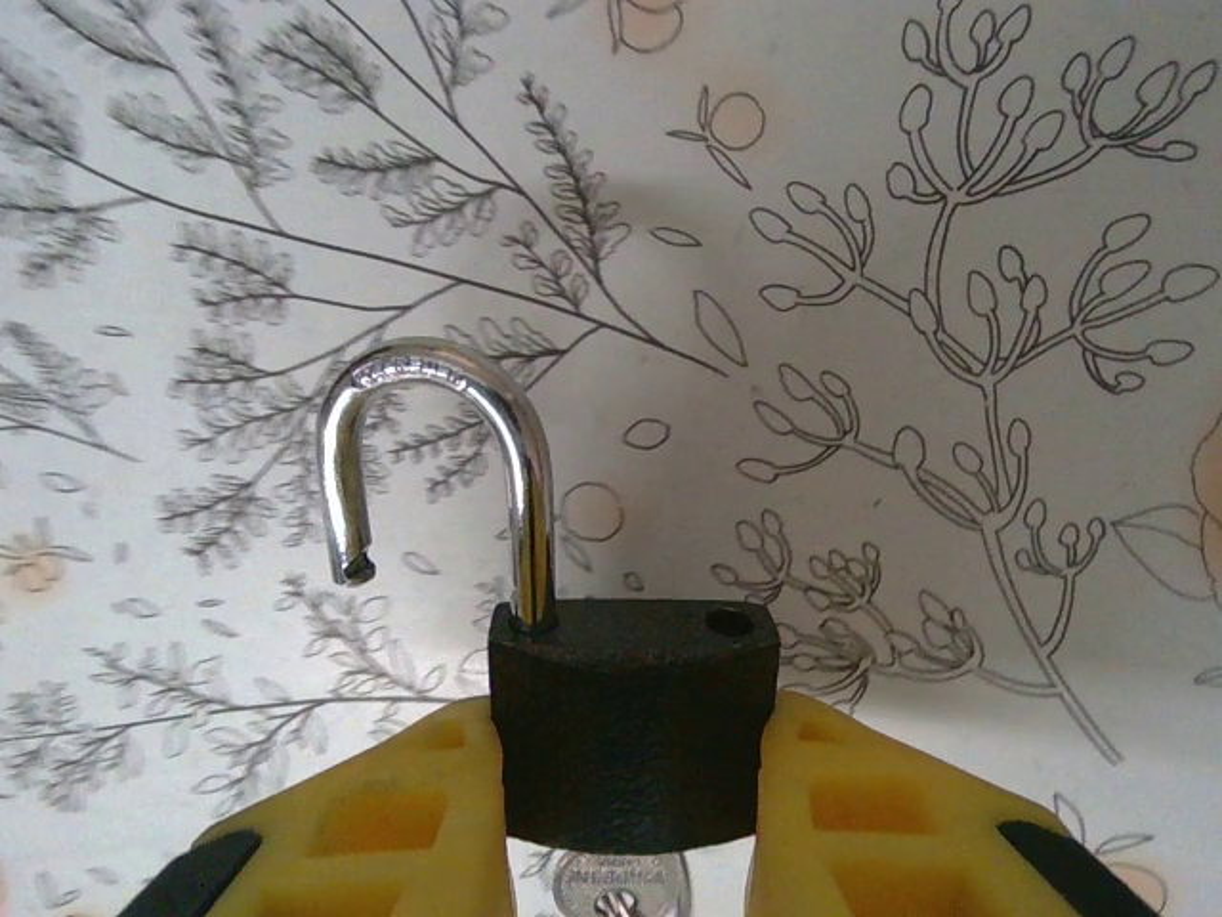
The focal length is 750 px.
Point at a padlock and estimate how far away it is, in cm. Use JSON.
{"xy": [634, 707], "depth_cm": 8.2}
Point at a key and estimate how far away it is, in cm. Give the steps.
Position in the image: (611, 883)
Endpoints: (552, 884), (690, 884)
Size in pixels = 690 - 552 = 138 px
True size: about 1.9 cm
Depth = focal length * true size / size in pixels = 750 * 1.9 / 138 = 10.3 cm
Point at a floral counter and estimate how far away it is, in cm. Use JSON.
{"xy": [955, 230], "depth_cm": 9.2}
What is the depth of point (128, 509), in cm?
11.8
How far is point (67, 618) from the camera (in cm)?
12.5
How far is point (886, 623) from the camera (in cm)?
10.4
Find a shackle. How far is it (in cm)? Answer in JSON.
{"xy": [443, 449], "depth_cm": 10.8}
